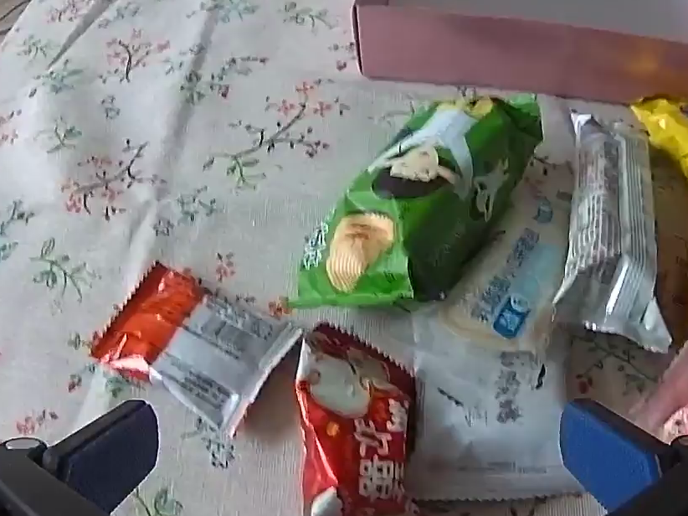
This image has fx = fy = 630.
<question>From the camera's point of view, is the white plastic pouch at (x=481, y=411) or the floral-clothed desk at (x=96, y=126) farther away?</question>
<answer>floral-clothed desk</answer>
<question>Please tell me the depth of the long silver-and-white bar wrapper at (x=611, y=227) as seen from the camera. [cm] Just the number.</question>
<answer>20.5</answer>
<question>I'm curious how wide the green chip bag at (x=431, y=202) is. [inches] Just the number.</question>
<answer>2.1</answer>
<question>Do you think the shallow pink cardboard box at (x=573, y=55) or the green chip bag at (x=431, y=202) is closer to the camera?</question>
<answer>green chip bag</answer>
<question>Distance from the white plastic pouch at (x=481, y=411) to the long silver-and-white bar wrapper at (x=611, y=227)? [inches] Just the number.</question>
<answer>3.1</answer>
